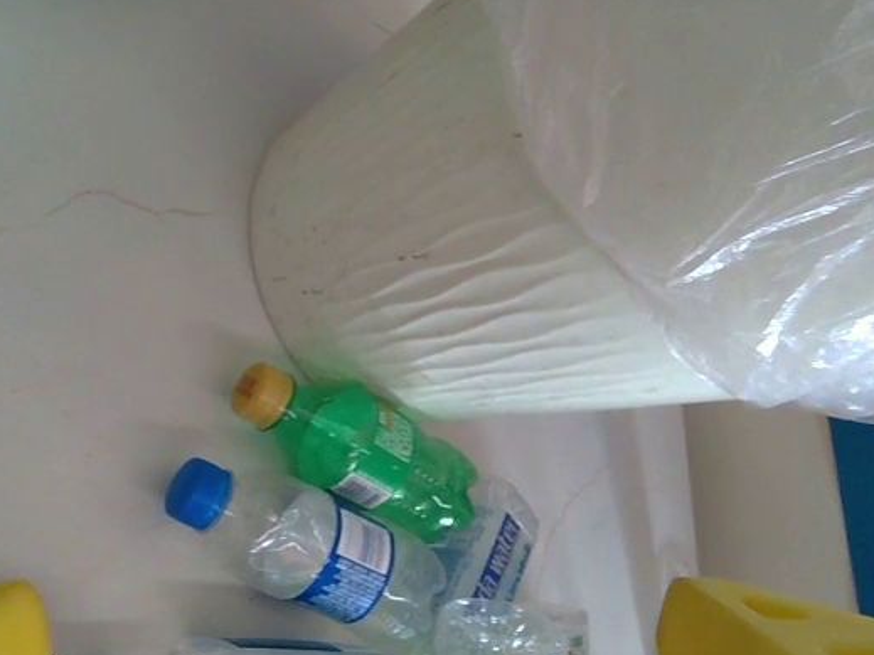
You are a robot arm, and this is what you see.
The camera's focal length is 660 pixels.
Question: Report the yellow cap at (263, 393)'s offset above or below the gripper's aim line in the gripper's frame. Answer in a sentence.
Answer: For the arm to point straight at the yellow cap at (263, 393), its up/down shift in the tool frame is 3.1in down.

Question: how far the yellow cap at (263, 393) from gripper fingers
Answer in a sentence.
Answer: The separation between the fingertips and the yellow cap at (263, 393) measures 9.2in.

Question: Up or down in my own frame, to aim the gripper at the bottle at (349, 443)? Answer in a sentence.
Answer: In the gripper's frame, the vertical direction toward the bottle at (349, 443) is down.

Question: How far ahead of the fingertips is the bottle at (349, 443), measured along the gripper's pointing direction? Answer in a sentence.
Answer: Only counting the approach direction, the bottle at (349, 443) is forward of the fingertip plane by 8.6in.

